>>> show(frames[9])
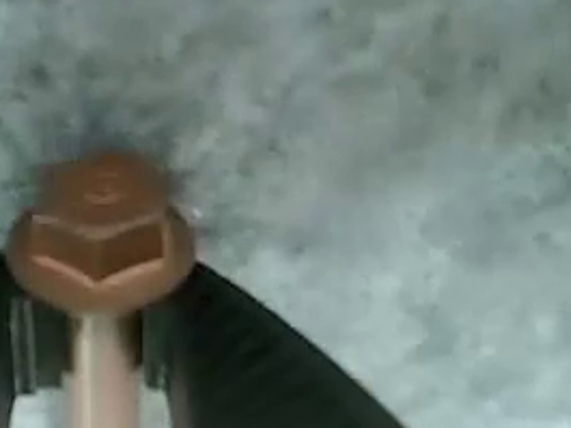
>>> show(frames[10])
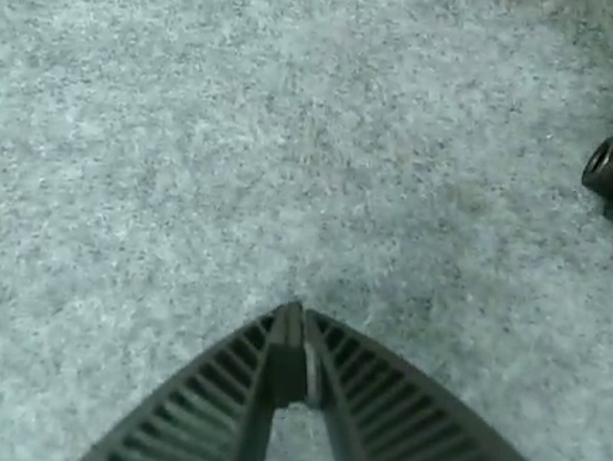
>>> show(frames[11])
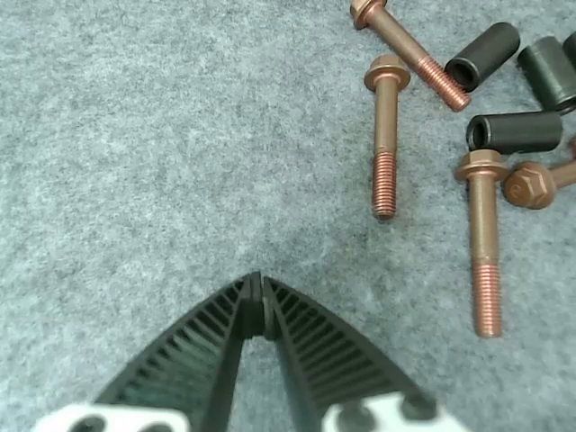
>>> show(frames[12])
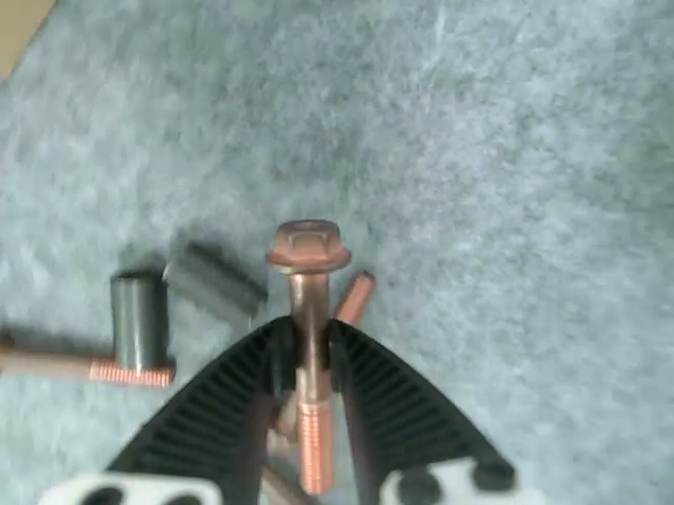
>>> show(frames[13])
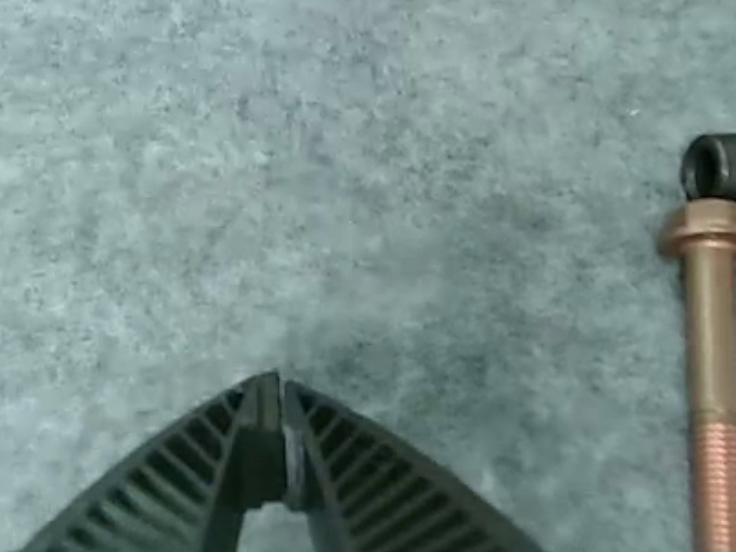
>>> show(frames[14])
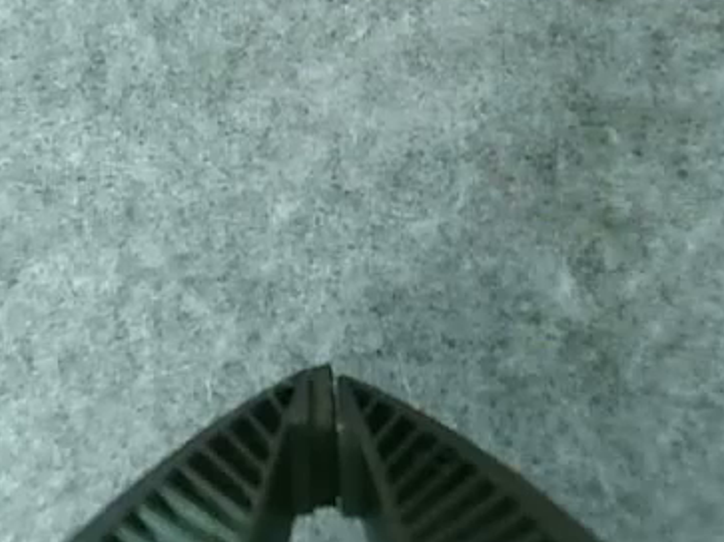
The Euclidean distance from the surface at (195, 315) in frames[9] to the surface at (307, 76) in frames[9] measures 30 millimetres.
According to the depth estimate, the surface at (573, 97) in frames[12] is 160 millimetres from the camera.
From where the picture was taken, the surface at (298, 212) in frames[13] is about 186 millimetres away.
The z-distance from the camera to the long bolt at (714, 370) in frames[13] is 172 millimetres.
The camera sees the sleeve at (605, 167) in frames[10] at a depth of 194 millimetres.
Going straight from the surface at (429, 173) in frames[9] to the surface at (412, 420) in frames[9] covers 43 millimetres.
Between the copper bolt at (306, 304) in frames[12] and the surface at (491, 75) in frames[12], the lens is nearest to the copper bolt at (306, 304) in frames[12].
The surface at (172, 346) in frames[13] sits 171 millimetres from the camera.
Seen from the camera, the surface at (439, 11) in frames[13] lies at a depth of 213 millimetres.
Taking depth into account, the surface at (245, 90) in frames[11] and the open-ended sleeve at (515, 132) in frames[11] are 120 millimetres apart.
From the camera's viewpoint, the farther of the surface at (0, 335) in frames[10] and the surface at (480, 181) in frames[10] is the surface at (480, 181) in frames[10].
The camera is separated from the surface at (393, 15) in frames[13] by 211 millimetres.
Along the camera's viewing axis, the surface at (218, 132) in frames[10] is 201 millimetres out.
